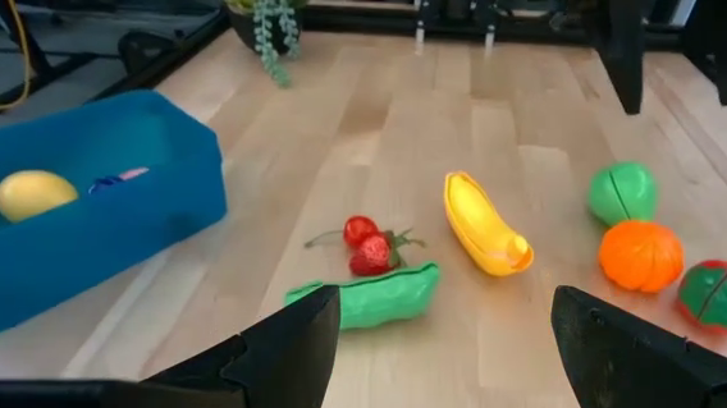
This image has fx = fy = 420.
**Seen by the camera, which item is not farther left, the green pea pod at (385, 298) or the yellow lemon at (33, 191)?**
The green pea pod.

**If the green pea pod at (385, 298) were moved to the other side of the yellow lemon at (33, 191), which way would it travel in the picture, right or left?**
Left.

